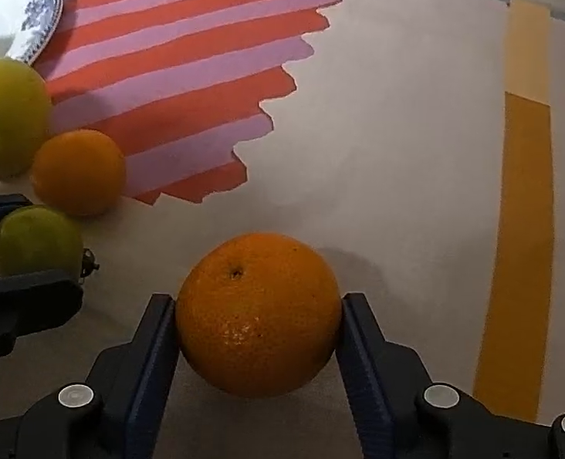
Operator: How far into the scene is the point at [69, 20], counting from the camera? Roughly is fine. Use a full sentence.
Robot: The point at [69, 20] is at a depth of 240 mm.
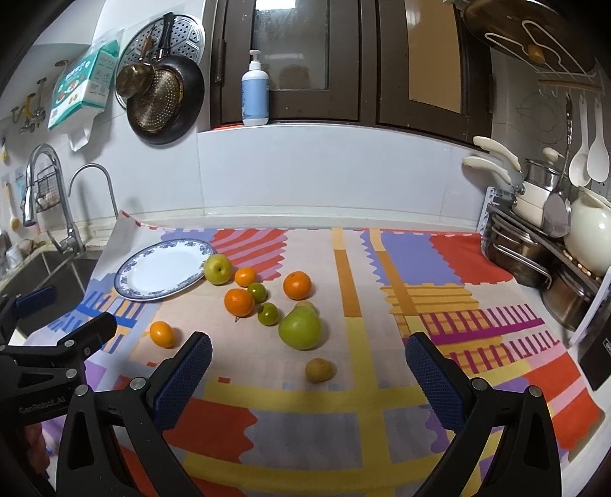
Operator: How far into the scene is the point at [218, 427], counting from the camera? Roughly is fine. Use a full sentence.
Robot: The point at [218, 427] is at a depth of 170 mm.
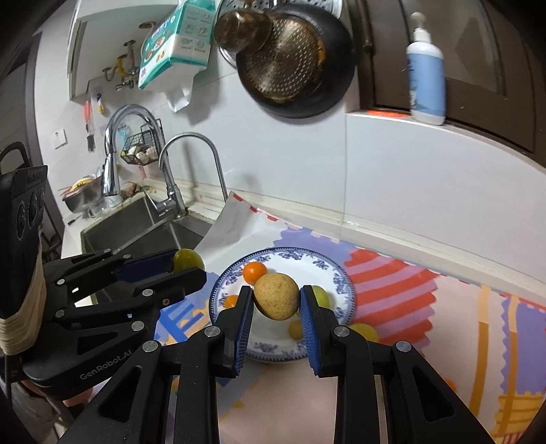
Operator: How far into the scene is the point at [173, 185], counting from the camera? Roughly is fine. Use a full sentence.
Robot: The point at [173, 185] is at a depth of 570 mm.
